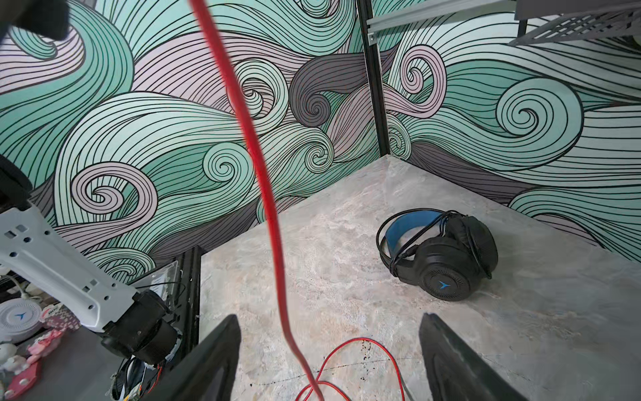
- my fingertips and the black headphones at (440, 255), less than 400mm apart? Yes or no?
- Yes
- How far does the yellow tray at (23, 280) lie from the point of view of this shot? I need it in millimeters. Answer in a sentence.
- I can't spot any yellow tray.
